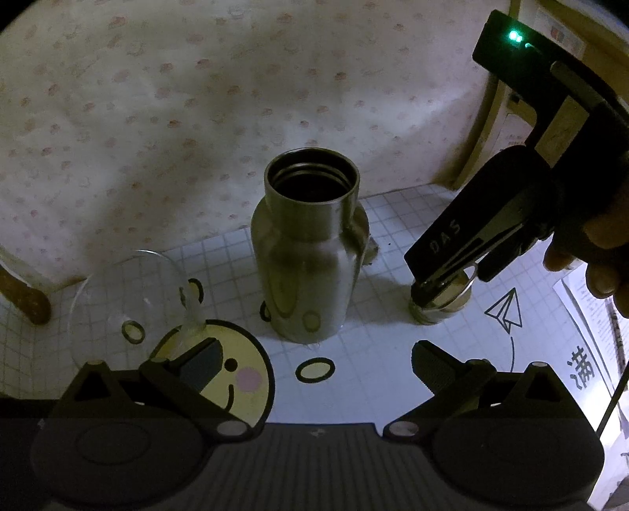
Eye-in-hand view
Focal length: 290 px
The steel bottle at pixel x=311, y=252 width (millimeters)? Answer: 66 millimeters.
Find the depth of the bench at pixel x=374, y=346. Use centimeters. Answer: 24.2 centimeters.
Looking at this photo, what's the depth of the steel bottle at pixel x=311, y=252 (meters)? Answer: 0.149 meters.
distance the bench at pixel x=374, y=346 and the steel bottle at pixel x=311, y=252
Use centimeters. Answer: 13.0 centimeters.
